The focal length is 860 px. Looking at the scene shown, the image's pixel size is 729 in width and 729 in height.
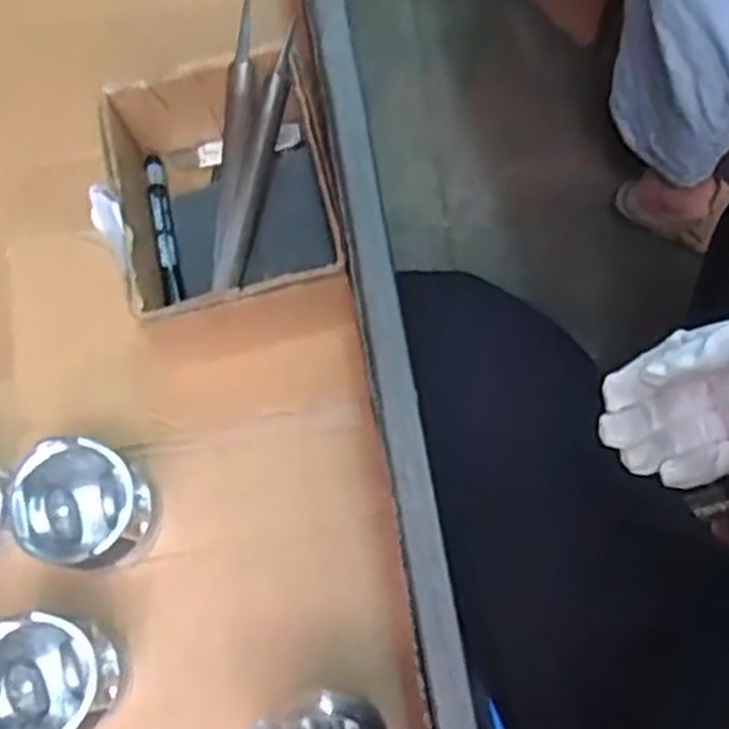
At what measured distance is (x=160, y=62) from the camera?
2.572 ft

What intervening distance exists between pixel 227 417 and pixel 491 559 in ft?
0.74

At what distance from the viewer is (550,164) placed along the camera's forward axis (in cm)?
120.7

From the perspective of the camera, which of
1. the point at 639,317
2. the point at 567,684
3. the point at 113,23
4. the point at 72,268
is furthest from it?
the point at 639,317

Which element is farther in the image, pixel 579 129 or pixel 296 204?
pixel 579 129

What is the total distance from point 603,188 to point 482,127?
0.618ft

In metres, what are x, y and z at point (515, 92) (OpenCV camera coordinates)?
(0.216, -0.386, 1.237)

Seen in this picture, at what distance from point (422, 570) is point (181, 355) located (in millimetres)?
302

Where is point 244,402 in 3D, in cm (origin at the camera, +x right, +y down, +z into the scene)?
(-9.0, 2.9, 65.3)

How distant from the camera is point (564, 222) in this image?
3.923 feet

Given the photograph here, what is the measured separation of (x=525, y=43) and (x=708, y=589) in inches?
37.20

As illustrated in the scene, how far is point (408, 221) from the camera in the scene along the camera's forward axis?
119.0 centimetres

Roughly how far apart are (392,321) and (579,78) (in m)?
0.93

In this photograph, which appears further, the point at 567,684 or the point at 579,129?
the point at 579,129

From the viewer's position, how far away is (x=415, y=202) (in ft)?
3.90

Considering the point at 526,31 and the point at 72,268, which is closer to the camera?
the point at 72,268

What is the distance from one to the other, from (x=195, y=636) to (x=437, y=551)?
25.2cm

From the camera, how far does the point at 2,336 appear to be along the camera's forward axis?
2.287 feet

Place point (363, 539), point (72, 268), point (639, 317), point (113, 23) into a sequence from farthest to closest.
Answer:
point (639, 317) → point (113, 23) → point (72, 268) → point (363, 539)

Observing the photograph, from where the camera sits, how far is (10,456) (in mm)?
648

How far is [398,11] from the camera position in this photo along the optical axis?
1241 mm

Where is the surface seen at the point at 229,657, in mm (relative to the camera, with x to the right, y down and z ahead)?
(-94, 206, 594)

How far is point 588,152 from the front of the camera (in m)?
1.21
